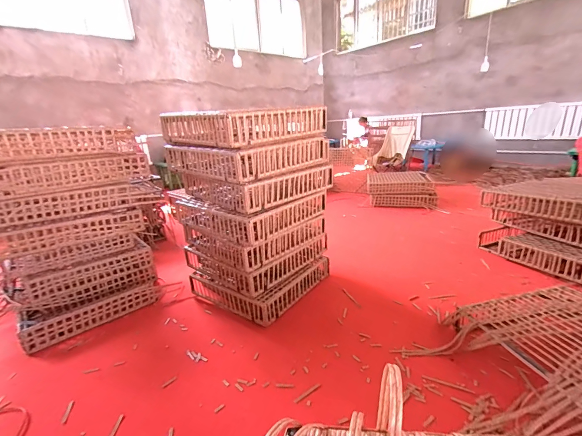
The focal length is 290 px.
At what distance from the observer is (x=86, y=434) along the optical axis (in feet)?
3.40

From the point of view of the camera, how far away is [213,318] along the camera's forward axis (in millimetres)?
1577

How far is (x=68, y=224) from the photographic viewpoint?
1588 millimetres

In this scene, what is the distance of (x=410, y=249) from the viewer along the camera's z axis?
2340 millimetres

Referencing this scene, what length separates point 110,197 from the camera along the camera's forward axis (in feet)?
5.38

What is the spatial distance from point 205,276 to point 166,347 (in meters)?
0.48

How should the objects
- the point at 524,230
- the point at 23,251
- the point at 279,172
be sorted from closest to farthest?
the point at 279,172
the point at 23,251
the point at 524,230

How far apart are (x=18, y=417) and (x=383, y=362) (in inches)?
56.64

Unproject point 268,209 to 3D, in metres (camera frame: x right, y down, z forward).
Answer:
(-0.106, -0.038, 1.377)

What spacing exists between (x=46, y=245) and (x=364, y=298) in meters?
1.75

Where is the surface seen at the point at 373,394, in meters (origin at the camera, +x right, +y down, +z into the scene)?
(0.317, 0.678, 1.122)

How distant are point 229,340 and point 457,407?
977 mm

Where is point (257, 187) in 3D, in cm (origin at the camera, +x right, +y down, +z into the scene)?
(-15.0, -13.8, 131.5)

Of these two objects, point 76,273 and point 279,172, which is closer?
point 279,172

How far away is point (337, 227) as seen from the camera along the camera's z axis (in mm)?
2708

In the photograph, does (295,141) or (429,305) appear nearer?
(295,141)

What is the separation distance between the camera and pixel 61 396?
117.1cm

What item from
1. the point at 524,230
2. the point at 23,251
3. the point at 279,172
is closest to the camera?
the point at 279,172

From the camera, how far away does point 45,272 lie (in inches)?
67.28

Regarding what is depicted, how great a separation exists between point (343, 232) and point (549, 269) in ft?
4.62

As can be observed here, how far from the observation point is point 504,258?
2034 mm

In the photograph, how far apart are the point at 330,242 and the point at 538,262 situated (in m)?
1.36

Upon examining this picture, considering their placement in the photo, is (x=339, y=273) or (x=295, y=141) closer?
(x=295, y=141)
